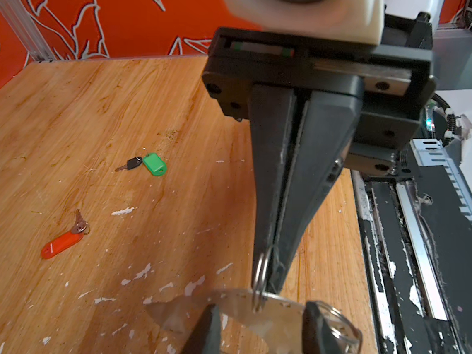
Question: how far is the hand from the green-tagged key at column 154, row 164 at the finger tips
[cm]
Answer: 35.0 cm

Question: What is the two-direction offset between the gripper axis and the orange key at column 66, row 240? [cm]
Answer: Left 23.4 cm, then down 15.0 cm

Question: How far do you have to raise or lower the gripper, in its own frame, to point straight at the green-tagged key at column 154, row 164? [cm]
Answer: Down 10.3 cm

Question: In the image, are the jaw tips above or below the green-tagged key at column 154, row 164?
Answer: Below

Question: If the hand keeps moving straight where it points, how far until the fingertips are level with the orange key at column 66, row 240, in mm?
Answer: 200 mm

